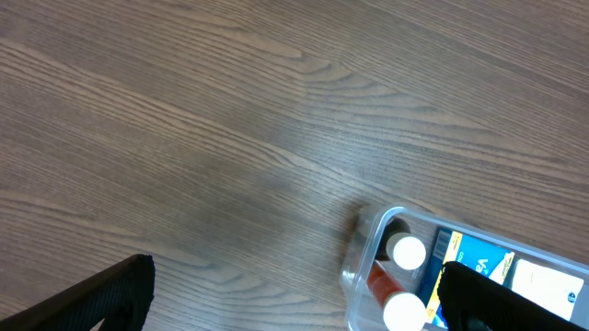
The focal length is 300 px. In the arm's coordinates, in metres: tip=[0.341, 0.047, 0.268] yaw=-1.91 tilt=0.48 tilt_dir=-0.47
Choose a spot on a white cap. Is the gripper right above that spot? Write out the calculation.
White cap: at (403, 311)
Going straight down, the gripper lands at: (279, 197)
Gap right in the picture ≈ 0.098 m
Gap up in the picture ≈ -0.078 m
Picture right, in the arm's axes = (cos(yaw), sin(yaw)) = (cos(-1.91), sin(-1.91)) = (-0.333, -0.943)
Picture up, in the arm's axes = (-sin(yaw), cos(yaw)) = (0.943, -0.333)
Move = gap right × picture right + gap up × picture up = 0.098 × (-0.333, -0.943) + (-0.078) × (0.943, -0.333) = (-0.106, -0.066) m
New position = tip + move = (0.341, 0.047) + (-0.106, -0.066) = (0.235, -0.019) m
Length of the move = √((-0.106)² + (-0.066)²) = 0.125 m
Lined up (within 0.02 m)? 0.125 ≥ 0.02, so no
